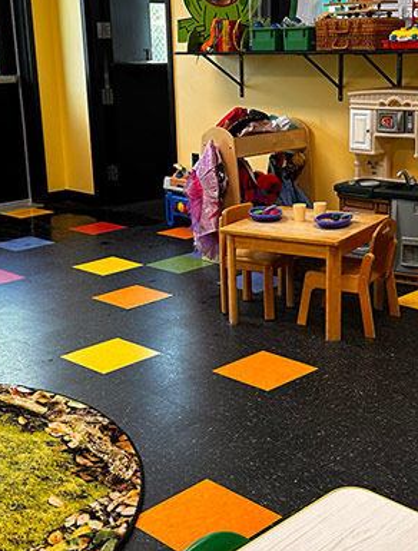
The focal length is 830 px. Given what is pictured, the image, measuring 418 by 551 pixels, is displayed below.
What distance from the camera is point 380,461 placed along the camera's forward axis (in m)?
2.76

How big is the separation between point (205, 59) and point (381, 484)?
393cm

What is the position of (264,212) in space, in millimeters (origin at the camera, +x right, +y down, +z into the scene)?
(275, -313, 4137)

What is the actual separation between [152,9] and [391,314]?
433 centimetres

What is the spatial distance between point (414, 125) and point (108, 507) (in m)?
2.90

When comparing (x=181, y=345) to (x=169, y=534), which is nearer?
(x=169, y=534)

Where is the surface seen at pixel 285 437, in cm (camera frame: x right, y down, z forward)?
(27, 57, 296)

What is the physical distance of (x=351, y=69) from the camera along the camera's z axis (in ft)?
16.5

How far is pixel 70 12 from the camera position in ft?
22.4

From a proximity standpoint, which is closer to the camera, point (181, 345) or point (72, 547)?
point (72, 547)

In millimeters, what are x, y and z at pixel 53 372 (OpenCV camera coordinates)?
(-663, 416, 3597)

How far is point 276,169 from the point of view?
5.25 m

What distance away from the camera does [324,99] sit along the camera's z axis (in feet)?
17.1

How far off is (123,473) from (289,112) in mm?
3296

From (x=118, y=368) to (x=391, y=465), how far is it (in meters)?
1.35

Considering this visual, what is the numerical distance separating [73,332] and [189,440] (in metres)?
1.29

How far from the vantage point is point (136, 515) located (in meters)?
2.51

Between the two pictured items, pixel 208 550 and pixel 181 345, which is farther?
pixel 181 345

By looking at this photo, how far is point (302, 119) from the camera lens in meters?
5.38

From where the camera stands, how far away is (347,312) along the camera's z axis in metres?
4.24

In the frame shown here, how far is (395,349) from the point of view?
3.71 meters

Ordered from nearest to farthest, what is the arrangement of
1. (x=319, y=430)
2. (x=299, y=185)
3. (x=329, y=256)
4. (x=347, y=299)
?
(x=319, y=430) → (x=329, y=256) → (x=347, y=299) → (x=299, y=185)

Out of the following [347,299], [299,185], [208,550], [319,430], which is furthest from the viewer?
[299,185]
